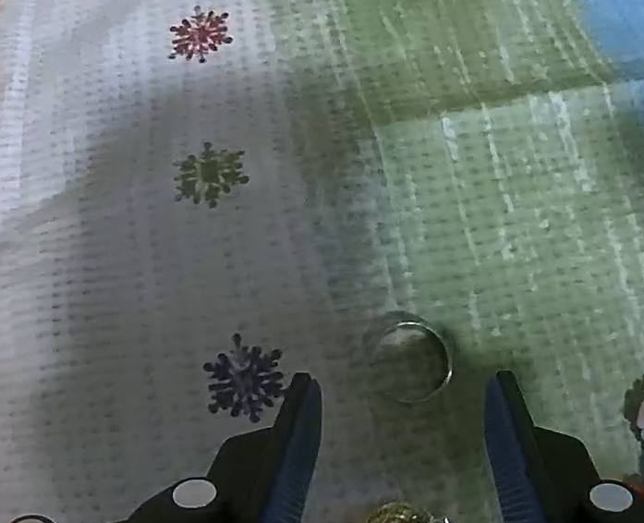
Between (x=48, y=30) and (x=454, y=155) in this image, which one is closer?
(x=454, y=155)

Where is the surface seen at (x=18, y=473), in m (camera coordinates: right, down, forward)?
(-0.090, 0.061, 0.140)

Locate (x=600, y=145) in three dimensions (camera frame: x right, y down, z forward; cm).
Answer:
(8.3, -3.5, 15.5)

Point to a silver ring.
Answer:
(411,360)

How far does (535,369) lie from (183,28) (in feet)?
0.515

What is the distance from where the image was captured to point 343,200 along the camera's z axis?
0.514 feet

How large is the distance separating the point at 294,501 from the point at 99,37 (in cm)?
17.1

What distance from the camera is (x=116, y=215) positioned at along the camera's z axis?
6.37 inches

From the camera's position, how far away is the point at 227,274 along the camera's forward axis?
0.504 feet

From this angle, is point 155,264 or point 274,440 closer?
point 274,440

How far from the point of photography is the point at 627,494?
0.228 feet

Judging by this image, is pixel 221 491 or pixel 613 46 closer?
pixel 221 491

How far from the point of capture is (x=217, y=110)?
0.560 ft

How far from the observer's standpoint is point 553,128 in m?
0.158

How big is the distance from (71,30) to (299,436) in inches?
6.76

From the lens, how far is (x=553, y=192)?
0.152 meters

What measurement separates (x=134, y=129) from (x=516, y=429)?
14.2 cm

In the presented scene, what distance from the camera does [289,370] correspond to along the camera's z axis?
0.145m

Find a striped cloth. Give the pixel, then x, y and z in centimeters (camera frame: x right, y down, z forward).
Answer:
(483,12), at (5.2, -8.4, 17.2)
